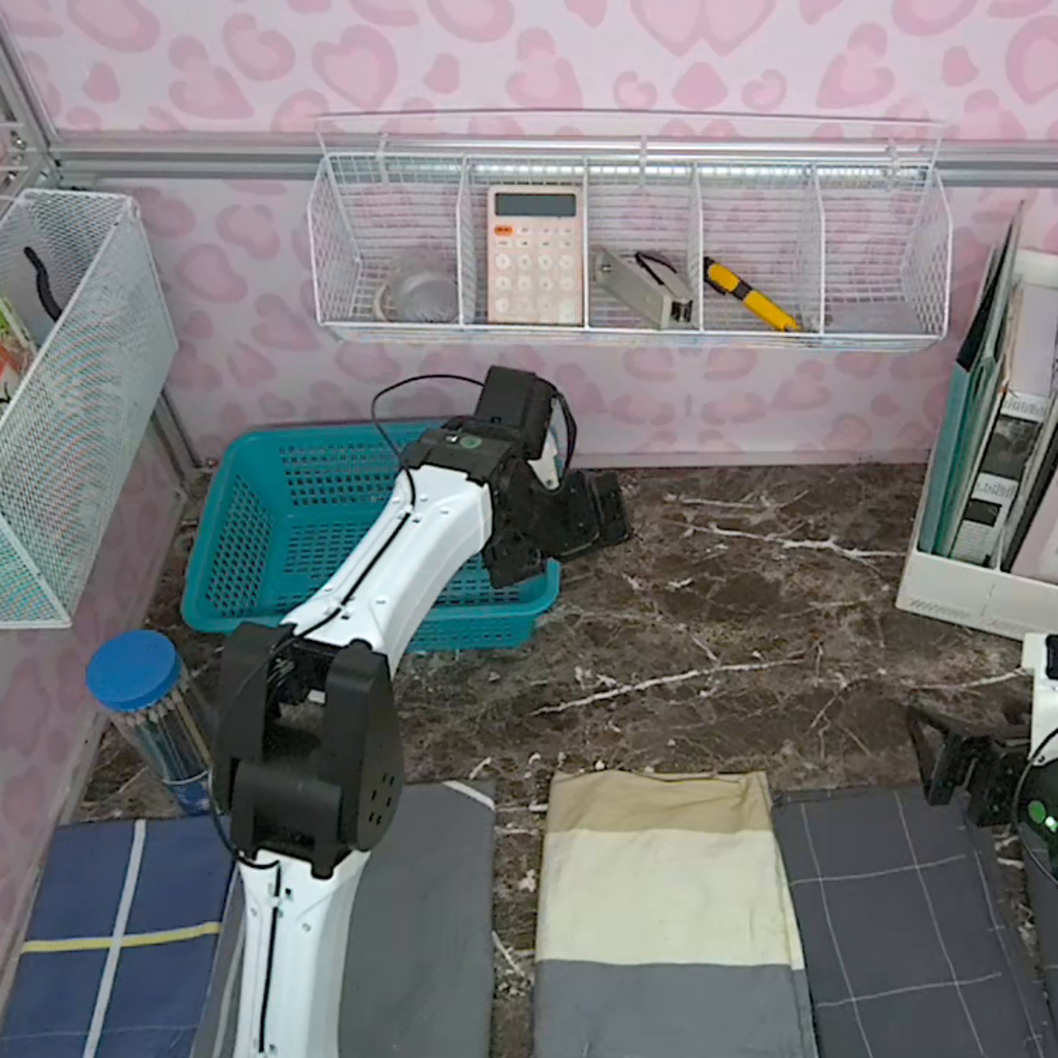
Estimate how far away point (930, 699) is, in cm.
103.1
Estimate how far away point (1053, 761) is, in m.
0.733
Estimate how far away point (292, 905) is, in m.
0.610
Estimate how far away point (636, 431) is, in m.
1.240
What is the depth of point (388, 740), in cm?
60.3
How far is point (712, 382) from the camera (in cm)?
119.2
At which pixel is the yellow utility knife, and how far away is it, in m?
(771, 314), 0.990 m
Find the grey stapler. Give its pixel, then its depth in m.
(655, 296), 0.913 m
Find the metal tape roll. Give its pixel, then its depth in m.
(428, 302), 0.987 m
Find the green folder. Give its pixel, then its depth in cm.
(972, 396), 89.4 cm
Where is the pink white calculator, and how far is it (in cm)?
(534, 279), 96.8 cm
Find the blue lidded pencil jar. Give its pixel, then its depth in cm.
(135, 678), 80.8 cm
